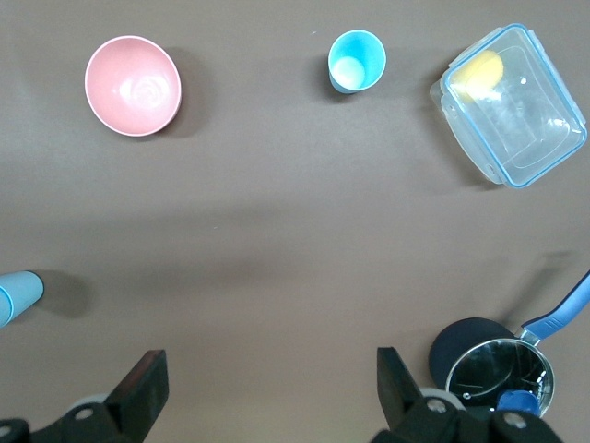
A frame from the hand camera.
distance from camera to the black saucepan near column 485, row 360: 0.60 meters
lens-to-surface at column 437, row 205 distance: 0.58 meters
the surface at column 300, row 137 ↔ the black saucepan near column 485, row 360 distance: 0.49 meters
the surface at column 76, row 280 observed depth: 0.59 meters
distance between the surface at column 76, row 280 and the surface at column 509, row 137: 0.72 meters
distance from camera to the surface at column 391, row 41: 0.53 meters
the surface at column 300, row 137 observed depth: 0.56 meters
depth of the surface at column 279, row 287: 0.60 meters
